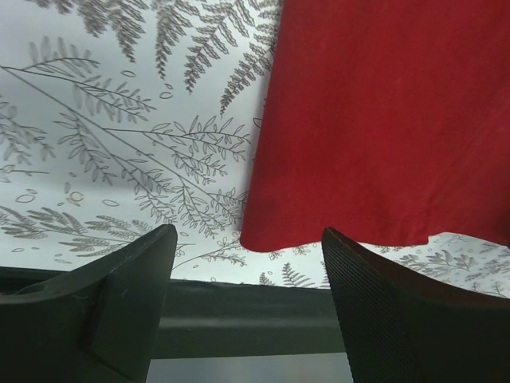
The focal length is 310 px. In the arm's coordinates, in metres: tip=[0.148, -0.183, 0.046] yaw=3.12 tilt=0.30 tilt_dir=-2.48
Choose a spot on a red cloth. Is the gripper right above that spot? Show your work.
Red cloth: at (385, 141)
Where the gripper would land: (232, 187)
Error right in the image ≈ 0.084 m
Error up in the image ≈ 0.024 m
Image right, in the arm's axes = (cos(yaw), sin(yaw)) = (cos(3.12), sin(3.12)) = (-1.000, 0.022)
Image up, in the arm's axes = (-sin(yaw), cos(yaw)) = (-0.022, -1.000)
Move = error right × image right + error up × image up = 0.084 × (-1.000, 0.022) + 0.024 × (-0.022, -1.000) = (-0.085, -0.022) m
New position = tip + move = (0.148, -0.183) + (-0.085, -0.022) = (0.063, -0.205) m
Length of the move = √((-0.085)² + (-0.022)²) = 0.088 m
Lined up (within 0.02 m)? 0.088 ≥ 0.02, so no
